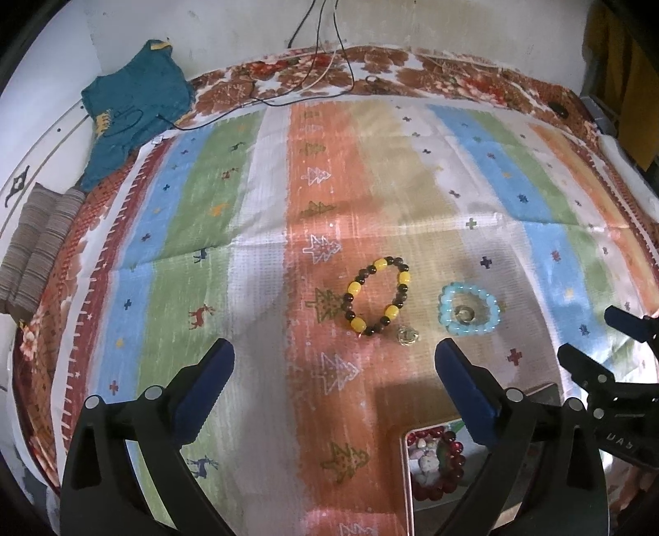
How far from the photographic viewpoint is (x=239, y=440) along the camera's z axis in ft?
0.578

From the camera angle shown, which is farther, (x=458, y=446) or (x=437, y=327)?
(x=437, y=327)

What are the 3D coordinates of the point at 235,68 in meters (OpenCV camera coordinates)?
(-0.332, -0.687, 0.602)

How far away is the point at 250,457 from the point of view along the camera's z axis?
0.550ft

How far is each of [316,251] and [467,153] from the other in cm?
33.7

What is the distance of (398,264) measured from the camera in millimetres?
270

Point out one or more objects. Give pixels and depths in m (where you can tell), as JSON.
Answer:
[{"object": "light blue bead bracelet", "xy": [470, 313]}, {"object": "teal garment", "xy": [132, 107]}, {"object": "red bead bracelet", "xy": [437, 466]}, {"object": "small round pendant", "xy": [408, 335], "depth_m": 0.232}, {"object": "metal tin", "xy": [406, 474]}]

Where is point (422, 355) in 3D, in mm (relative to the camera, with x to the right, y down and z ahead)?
(84, 79, 221)

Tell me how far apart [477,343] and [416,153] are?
1.010 ft

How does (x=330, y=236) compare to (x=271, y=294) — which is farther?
(x=330, y=236)

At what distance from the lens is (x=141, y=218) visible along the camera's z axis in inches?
13.19

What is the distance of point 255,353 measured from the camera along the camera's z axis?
0.221 metres

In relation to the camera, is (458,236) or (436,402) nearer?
(436,402)

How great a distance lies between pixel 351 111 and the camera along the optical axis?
449 millimetres

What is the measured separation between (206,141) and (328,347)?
0.483 meters

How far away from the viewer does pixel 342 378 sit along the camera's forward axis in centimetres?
20.9

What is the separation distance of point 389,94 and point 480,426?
676 millimetres

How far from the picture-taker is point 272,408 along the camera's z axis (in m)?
0.192
